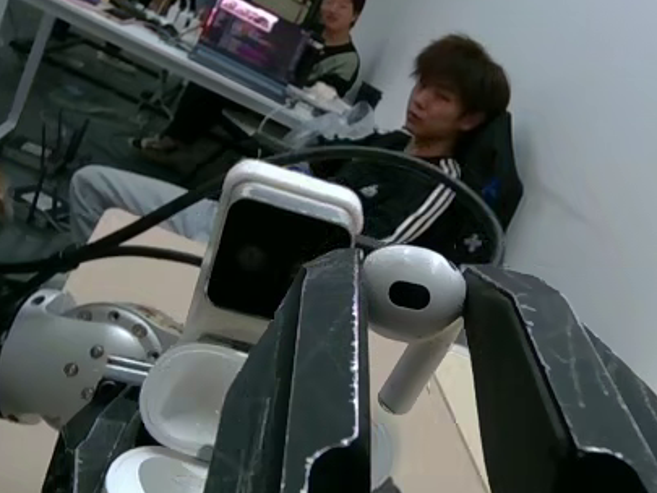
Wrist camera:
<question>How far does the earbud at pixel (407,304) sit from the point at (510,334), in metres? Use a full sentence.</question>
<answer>The Euclidean distance from the point at (510,334) to the earbud at pixel (407,304) measures 0.026 m.</answer>
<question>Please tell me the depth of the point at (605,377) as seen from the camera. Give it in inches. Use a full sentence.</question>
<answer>In this image, the depth of the point at (605,377) is roughly 2.6 in.</answer>
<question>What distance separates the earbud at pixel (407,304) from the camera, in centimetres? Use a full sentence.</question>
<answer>The earbud at pixel (407,304) sits 10.1 cm from the camera.</answer>
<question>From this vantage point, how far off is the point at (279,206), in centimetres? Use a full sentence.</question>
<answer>The z-distance from the camera to the point at (279,206) is 19.0 cm.</answer>
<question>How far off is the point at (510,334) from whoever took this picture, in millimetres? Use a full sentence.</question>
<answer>The point at (510,334) sits 77 mm from the camera.</answer>
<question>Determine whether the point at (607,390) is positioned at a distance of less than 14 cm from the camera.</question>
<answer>yes</answer>
